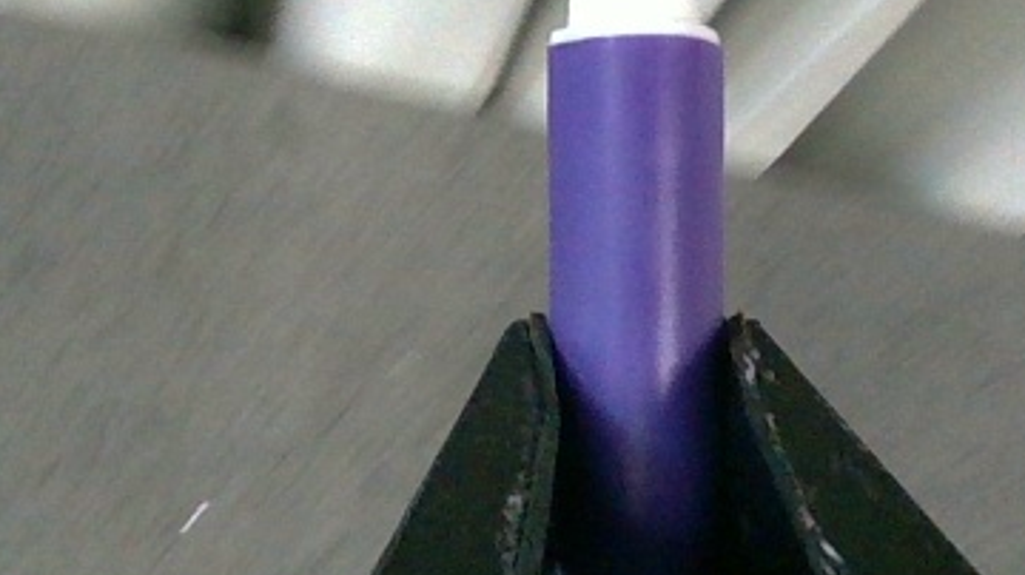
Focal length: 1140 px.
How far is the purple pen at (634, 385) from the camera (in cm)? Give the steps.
Actual span ≈ 1.2 cm
Edge pixels: (561, 384), (712, 388)
Span in pixels = √((712 - 561)² + (388 - 384)²) = 151 px
Depth = focal length · actual span / span in pixels = 1140 · 1.2 / 151 = 9.1 cm
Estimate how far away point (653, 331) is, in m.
0.090
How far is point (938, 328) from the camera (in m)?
0.394
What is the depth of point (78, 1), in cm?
35.3
